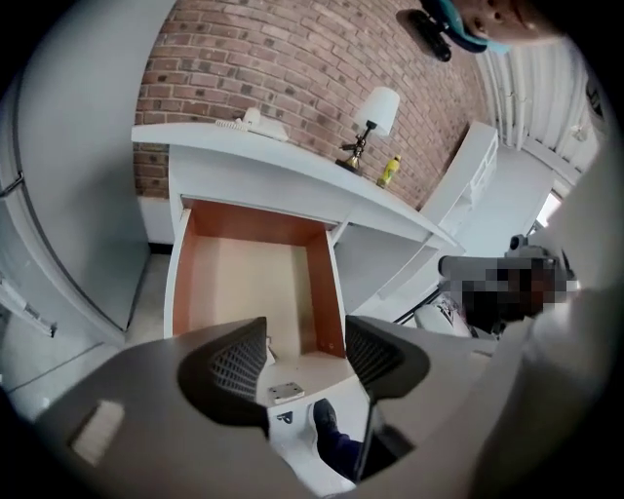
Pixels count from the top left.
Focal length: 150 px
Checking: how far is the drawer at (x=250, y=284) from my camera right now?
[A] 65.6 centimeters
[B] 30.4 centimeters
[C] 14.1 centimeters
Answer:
B
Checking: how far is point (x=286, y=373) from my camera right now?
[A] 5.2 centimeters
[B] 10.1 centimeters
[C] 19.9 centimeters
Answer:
C
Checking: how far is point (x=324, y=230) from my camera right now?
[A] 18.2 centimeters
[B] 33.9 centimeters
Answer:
B
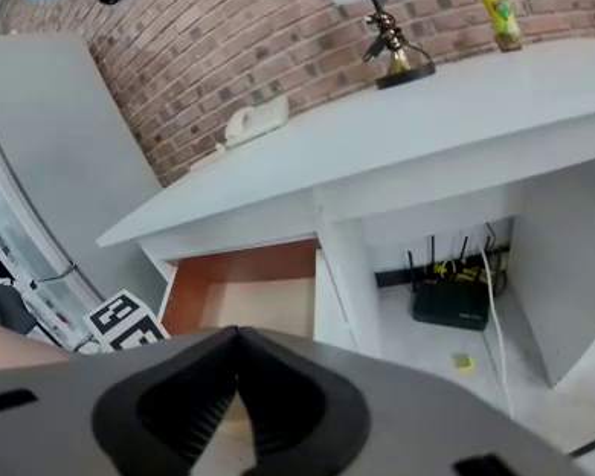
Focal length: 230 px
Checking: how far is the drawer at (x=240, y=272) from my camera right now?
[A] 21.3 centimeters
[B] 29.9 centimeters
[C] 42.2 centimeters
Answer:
C
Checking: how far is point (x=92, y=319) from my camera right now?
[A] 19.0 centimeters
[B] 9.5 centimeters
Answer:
A
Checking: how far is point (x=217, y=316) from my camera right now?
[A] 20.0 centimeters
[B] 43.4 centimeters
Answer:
B
